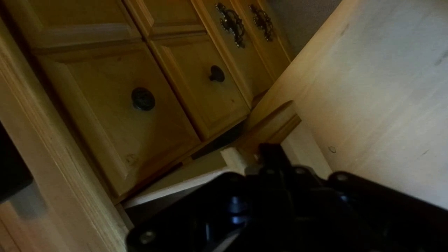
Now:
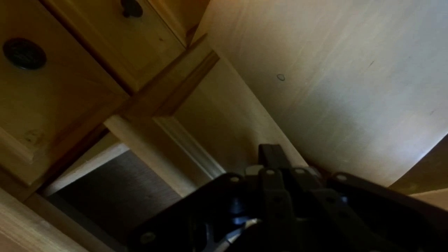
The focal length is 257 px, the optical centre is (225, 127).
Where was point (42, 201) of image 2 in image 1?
[123, 211]
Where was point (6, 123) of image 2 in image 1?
[118, 145]
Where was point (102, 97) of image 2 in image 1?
[182, 139]
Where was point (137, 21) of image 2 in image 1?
[218, 84]
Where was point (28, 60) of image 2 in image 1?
[144, 103]
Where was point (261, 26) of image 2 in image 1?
[321, 103]
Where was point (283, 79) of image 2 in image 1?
[335, 151]
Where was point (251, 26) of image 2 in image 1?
[311, 102]
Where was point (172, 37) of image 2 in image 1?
[241, 99]
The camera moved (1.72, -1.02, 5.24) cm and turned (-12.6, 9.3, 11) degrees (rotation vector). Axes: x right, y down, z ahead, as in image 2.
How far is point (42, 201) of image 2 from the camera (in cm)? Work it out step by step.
Match in image 1: (123, 211)
Lens distortion: small
Without the rotation = (123, 211) rotated by (12.6, -9.3, -11) degrees = (92, 178)
Disparity in x = 92 - 42 = 50 px
Pixels from centre = 92 - 225 = -133 px
Depth = (focal length * move right - pixels from centre * move ahead) / disparity = (257 * 1.72 - (-133) * 5.24) / 50 = (442.04 - (-696.92)) / 50 = 1138.96 / 50 = 22.8 cm
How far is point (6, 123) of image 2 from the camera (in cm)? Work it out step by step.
Match in image 1: (118, 145)
Lens distortion: small
Without the rotation = (118, 145) rotated by (12.6, -9.3, -11) degrees = (66, 114)
Disparity in x = 66 - 6 = 60 px
Pixels from centre = 66 - 225 = -159 px
Depth = (focal length * move right - pixels from centre * move ahead) / disparity = (257 * 1.72 - (-159) * 5.24) / 60 = (442.04 - (-833.16)) / 60 = 1275.2 / 60 = 21.3 cm
